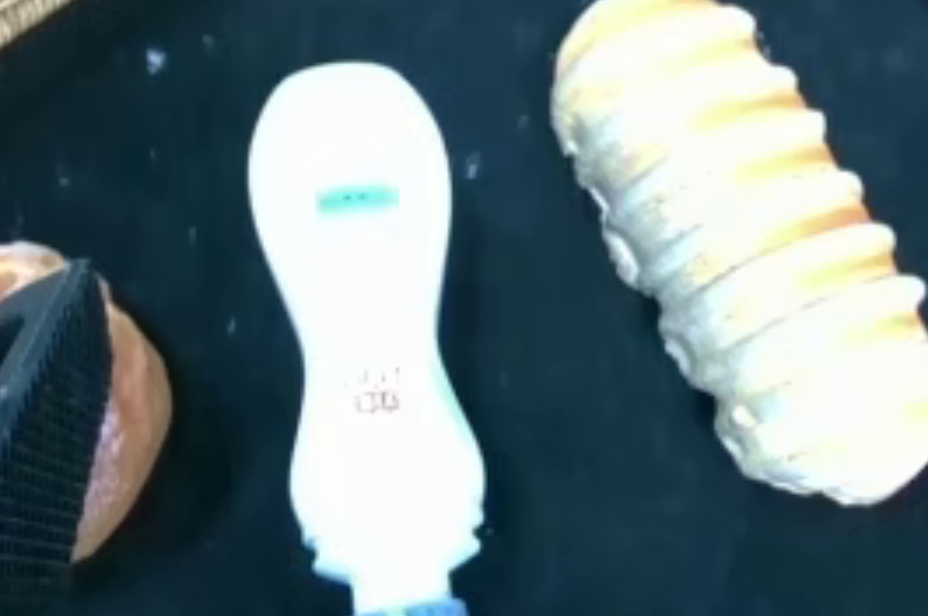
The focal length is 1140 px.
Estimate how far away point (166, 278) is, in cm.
28.7
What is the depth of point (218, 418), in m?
0.275
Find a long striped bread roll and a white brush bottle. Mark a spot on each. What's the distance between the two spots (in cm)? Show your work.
Long striped bread roll: pixel (747, 243), depth ≈ 27.0 cm
White brush bottle: pixel (351, 155), depth ≈ 26.7 cm
Offset across the image ≈ 9.6 cm
Depth offset = 27.0 - 26.7 = 0.3 cm
Total distance = sqrt(offset across the image^2 + depth offset^2) = sqrt(9.6^2 + 0.3^2) = 9.6 cm
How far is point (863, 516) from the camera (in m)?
0.283
